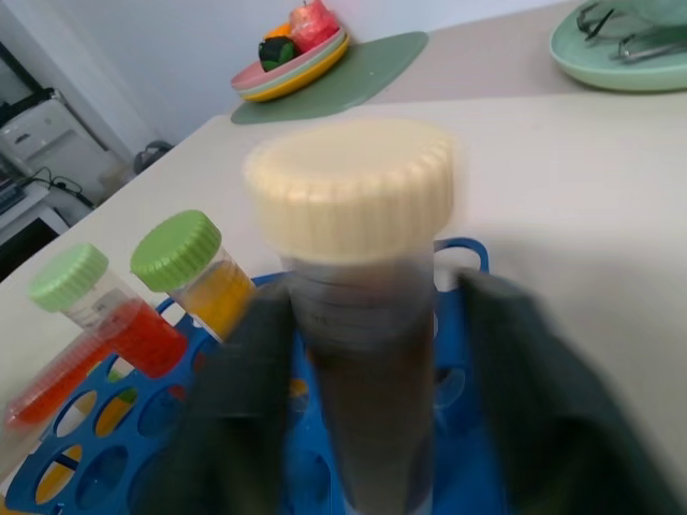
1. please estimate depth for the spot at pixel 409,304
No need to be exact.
around 8 centimetres
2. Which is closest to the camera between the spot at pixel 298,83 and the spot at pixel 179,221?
the spot at pixel 179,221
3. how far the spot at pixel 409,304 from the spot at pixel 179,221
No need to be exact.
around 12 centimetres
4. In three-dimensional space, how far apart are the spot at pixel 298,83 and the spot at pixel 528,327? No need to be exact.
around 59 centimetres
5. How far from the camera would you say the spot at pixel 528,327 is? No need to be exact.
around 7 centimetres
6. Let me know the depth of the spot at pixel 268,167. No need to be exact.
around 7 centimetres
